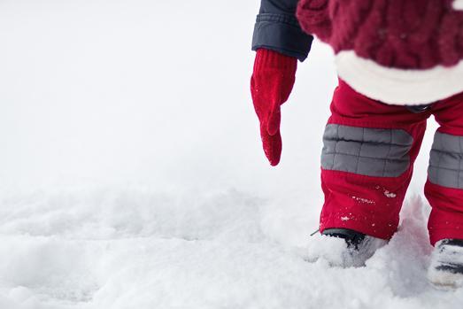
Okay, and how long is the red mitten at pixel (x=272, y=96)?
157 millimeters.
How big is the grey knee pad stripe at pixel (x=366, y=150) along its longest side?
124 millimeters.
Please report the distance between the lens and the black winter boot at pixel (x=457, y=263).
1072 millimeters.
